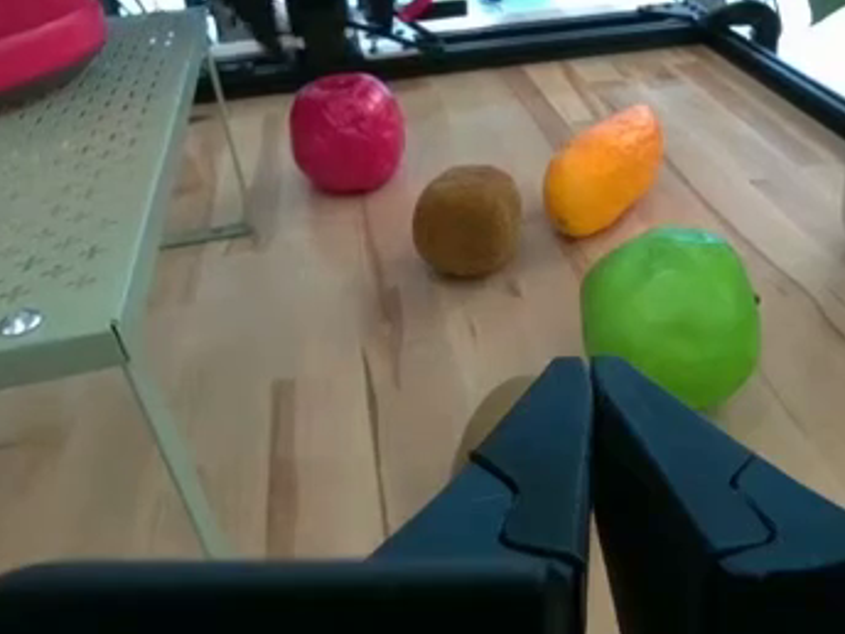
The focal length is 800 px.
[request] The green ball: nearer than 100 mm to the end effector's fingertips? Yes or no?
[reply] No
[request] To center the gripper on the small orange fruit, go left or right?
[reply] Right
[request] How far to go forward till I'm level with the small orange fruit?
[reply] Around 360 mm
